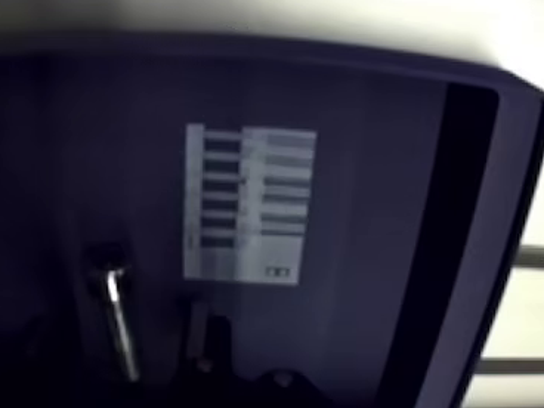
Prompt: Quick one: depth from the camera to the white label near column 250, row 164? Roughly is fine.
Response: Looks like 16 cm.

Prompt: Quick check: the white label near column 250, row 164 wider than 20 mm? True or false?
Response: true

